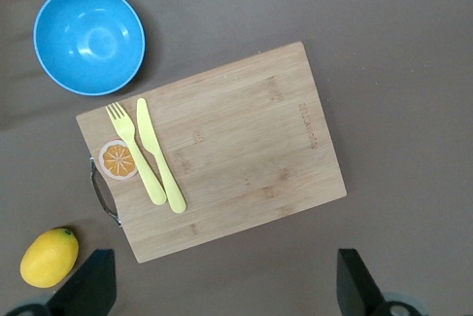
### Tell me the horizontal and vertical moves to align the end effector with the blue bowl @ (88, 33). A rough figure will do. Reply in plain English.
The in-plane displacement between the gripper axis and the blue bowl amounts to 8 in to the left and 6 in up.

### How much more must the gripper move forward for its fingers to be level with the orange @ (117, 163)? A rough figure will do. Reply in plain English.
Along the gripper's pointing direction, the orange @ (117, 163) lies ahead of the fingertips by 14 in.

### How far apart sideways are the gripper tips and the orange @ (117, 163), and in what direction? A rough figure will do. Reply in plain English.
The side offset from the fingertips to the orange @ (117, 163) works out to 7 in to the left.

### Forward gap along the gripper's pointing direction between gripper tips and the blue bowl? A rough figure will do. Reply in plain English.
Moving straight along its axis, the tool tip reaches the level of the blue bowl after 14 in.

